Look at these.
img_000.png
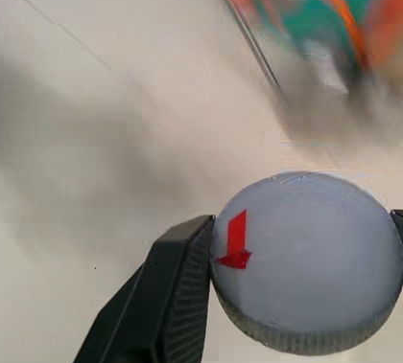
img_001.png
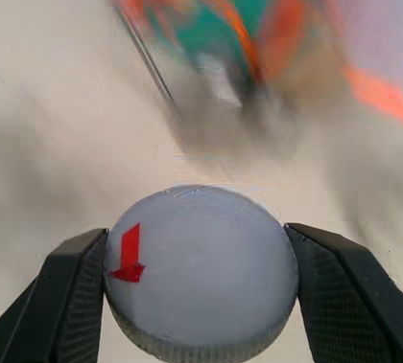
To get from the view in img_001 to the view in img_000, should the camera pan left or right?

left

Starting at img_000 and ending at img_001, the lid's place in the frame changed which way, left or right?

left

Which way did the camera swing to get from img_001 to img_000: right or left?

left

